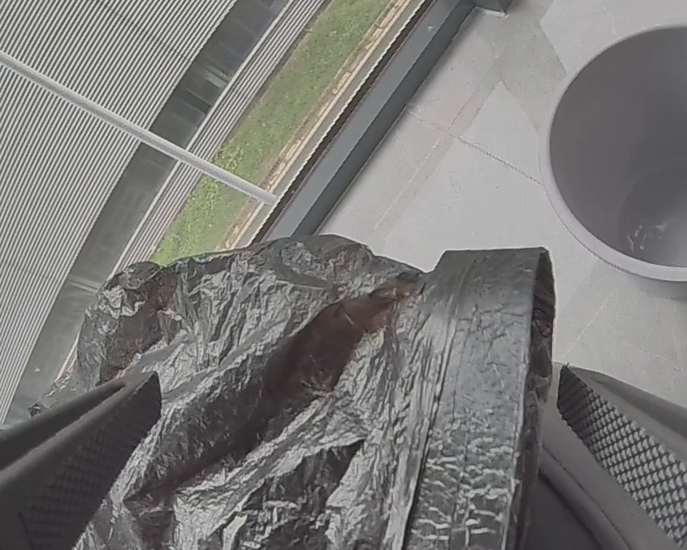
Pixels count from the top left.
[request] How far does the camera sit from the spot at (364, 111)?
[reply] 79.7 centimeters
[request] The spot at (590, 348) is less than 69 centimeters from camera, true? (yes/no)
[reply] Yes
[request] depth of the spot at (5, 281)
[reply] 63.1 centimeters
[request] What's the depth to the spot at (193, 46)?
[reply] 57.2 centimeters
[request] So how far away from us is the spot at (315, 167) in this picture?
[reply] 85.0 centimeters
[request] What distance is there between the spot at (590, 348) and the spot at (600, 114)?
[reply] 28.8 centimeters
